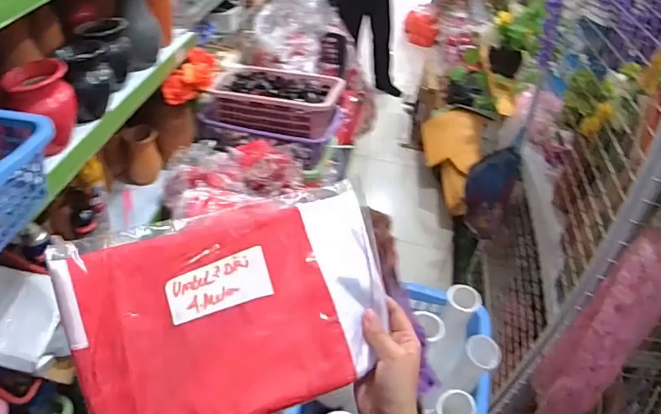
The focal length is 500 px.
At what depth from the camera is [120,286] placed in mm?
378

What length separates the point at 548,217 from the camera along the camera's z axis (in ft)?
4.688

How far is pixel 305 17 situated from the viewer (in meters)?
2.205

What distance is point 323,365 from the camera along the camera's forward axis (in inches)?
17.20

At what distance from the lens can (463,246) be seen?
87.78 inches

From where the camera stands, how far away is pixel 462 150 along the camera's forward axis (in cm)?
238.4

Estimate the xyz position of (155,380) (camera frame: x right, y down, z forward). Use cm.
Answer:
(-13.6, 14.5, 37.6)

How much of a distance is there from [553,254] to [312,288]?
1041mm

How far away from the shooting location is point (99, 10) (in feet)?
3.349

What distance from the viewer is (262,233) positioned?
0.470 m

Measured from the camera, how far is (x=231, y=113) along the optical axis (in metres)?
1.623

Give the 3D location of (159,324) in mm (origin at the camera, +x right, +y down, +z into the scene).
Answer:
(-139, 100, 394)

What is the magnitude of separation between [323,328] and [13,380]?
0.715 meters

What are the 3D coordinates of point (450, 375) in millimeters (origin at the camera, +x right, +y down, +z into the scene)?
(208, 266, 773)

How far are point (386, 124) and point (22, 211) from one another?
237.8 centimetres
